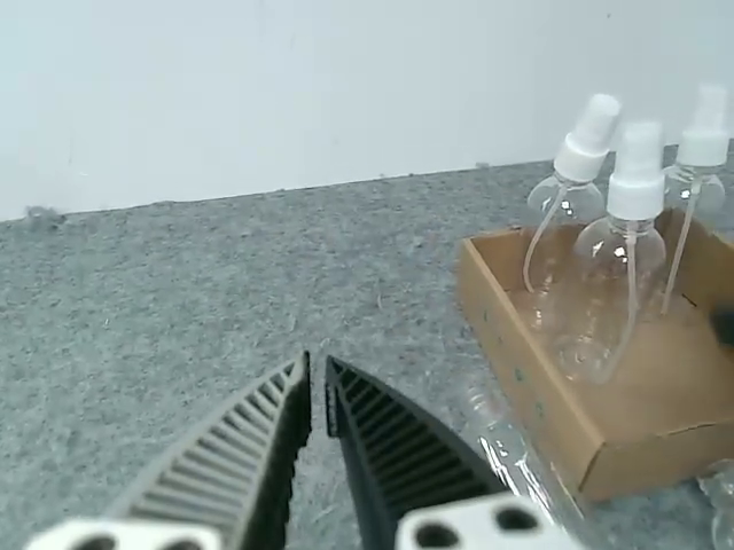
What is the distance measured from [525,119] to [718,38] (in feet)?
0.662

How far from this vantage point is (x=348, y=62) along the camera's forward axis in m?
0.522

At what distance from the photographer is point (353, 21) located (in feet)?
1.637

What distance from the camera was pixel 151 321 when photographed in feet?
1.359

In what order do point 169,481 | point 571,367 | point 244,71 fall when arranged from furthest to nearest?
point 244,71 → point 571,367 → point 169,481

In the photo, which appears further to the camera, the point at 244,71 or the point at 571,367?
the point at 244,71

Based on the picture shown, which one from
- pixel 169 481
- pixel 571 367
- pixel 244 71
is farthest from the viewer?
pixel 244 71

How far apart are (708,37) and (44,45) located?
653mm

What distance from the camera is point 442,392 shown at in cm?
35.2

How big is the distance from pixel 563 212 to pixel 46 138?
0.514 meters

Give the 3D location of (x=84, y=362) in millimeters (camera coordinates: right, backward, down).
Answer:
(-213, -394, 62)

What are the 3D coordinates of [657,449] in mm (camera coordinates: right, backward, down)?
(151, -268, 87)

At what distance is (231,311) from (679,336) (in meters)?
0.345

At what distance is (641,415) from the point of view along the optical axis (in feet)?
1.112

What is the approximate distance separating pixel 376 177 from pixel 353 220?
0.373ft

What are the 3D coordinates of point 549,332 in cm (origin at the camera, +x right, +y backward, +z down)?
(14.0, -39.3, 4.0)

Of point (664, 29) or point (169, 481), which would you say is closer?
point (169, 481)

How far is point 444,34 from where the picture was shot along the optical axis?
51.5 cm

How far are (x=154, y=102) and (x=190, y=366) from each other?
300mm

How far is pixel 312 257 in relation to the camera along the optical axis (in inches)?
18.38

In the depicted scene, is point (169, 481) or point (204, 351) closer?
point (169, 481)

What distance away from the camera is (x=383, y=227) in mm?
503

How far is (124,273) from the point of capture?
0.467 meters
